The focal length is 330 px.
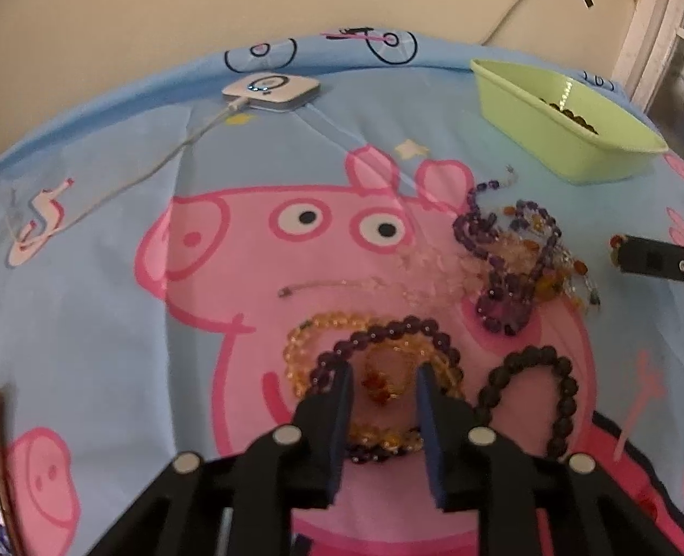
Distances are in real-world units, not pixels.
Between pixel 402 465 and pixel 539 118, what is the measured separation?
246 mm

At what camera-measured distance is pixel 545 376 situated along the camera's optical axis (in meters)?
0.12

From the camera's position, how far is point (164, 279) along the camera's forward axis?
157 millimetres

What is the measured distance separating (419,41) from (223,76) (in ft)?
0.79

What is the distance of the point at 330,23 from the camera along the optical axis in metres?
0.32

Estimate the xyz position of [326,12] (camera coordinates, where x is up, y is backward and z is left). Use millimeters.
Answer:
(319, -309, 30)

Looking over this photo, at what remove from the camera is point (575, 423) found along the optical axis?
108 mm

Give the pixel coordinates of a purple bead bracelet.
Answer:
(388,331)

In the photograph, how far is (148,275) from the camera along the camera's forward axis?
0.16 metres

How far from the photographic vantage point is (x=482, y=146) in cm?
23.6

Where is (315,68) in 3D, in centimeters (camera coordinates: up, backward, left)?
(23.7, -32.6, 3.6)

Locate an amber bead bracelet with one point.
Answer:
(323,326)

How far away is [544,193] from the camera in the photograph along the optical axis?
0.20 m

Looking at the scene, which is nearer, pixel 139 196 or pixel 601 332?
pixel 601 332

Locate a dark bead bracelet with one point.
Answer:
(540, 386)

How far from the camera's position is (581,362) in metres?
0.12

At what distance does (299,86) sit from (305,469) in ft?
1.02

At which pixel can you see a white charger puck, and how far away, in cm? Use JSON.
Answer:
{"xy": [271, 91], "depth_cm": 27.6}

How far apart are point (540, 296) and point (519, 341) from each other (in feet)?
0.09

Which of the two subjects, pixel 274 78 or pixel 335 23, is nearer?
pixel 274 78

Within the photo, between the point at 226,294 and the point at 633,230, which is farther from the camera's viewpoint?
the point at 633,230
